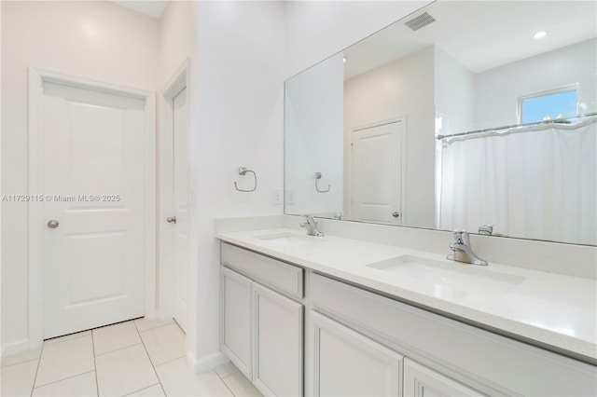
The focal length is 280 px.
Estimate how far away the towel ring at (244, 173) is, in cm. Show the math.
Edges: (244, 166), (244, 192)
Actual span ≈ 18.3 cm
Span in the image = 192 − 166 = 26 px
Depth = focal length × actual span ÷ span in the image = 280 × 18.3 ÷ 26 = 197.1 cm
